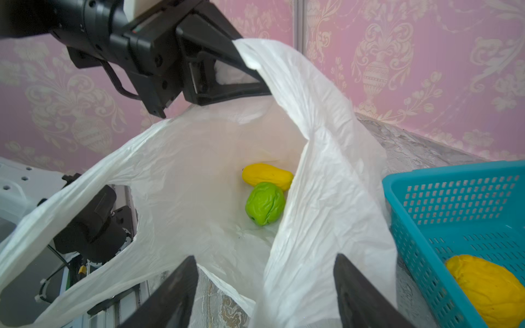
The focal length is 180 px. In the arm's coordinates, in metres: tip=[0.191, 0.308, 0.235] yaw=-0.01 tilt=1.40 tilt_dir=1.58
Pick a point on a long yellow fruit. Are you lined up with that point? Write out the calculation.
Long yellow fruit: pixel (267, 175)
Going straight down, the gripper lands at: (267, 288)
Error right in the picture ≈ -0.009 m
Error up in the picture ≈ 0.264 m
Picture right, in the arm's axes = (cos(yaw), sin(yaw)) = (cos(-0.01), sin(-0.01)) = (1.000, -0.010)
Picture up, in the arm's axes = (-sin(yaw), cos(yaw)) = (0.010, 1.000)
Move = error right × picture right + error up × picture up = -0.009 × (1.000, -0.010) + 0.264 × (0.010, 1.000) = (-0.006, 0.264) m
Goal = tip + move = (0.191, 0.308) + (-0.006, 0.264) = (0.185, 0.572) m
Distance to move = √((-0.006)² + 0.264²) = 0.264 m
Lined up (within 0.02 m)? 0.264 ≥ 0.02, so no
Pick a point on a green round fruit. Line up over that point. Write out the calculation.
Green round fruit: pixel (265, 203)
Going straight down, the gripper lands at: (267, 288)
Error right in the picture ≈ -0.011 m
Error up in the picture ≈ 0.175 m
Picture right, in the arm's axes = (cos(yaw), sin(yaw)) = (cos(-0.01), sin(-0.01)) = (1.000, -0.010)
Picture up, in the arm's axes = (-sin(yaw), cos(yaw)) = (0.010, 1.000)
Move = error right × picture right + error up × picture up = -0.011 × (1.000, -0.010) + 0.175 × (0.010, 1.000) = (-0.009, 0.175) m
Goal = tip + move = (0.191, 0.308) + (-0.009, 0.175) = (0.182, 0.483) m
Distance to move = √((-0.009)² + 0.175²) = 0.175 m
Already lined up (within 0.02 m)? 0.175 ≥ 0.02, so no
